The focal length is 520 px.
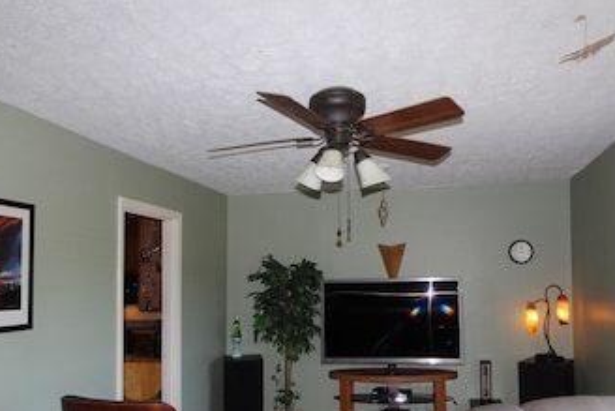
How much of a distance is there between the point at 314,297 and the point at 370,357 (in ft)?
2.58

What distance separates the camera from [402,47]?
218 cm

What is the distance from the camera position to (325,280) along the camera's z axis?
5.06 metres

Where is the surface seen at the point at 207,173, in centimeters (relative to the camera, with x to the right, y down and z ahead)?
(-84, -25, 453)

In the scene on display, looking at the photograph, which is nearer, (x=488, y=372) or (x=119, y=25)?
(x=119, y=25)

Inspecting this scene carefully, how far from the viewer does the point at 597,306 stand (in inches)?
152

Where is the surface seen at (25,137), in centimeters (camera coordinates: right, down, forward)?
(-154, -35, 300)

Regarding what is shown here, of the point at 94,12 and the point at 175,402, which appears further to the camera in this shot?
the point at 175,402

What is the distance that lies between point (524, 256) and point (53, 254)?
391cm

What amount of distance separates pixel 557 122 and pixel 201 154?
2.40 metres

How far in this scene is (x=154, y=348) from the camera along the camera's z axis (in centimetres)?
540

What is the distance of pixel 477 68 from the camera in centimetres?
237

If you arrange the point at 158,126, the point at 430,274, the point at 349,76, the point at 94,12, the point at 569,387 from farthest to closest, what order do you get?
the point at 430,274
the point at 569,387
the point at 158,126
the point at 349,76
the point at 94,12

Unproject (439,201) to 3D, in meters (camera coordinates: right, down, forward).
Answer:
(1.31, -0.02, 5.07)

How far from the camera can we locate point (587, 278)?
4120 millimetres

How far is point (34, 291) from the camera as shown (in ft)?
9.66

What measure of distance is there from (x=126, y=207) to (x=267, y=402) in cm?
252

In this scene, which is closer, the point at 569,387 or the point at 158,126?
the point at 158,126

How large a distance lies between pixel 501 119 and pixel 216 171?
2.35m

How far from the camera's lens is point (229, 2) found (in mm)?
1871

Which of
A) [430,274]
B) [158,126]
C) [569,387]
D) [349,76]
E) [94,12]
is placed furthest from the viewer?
[430,274]

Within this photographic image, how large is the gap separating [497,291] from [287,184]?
2.25 m

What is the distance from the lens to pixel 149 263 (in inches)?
226
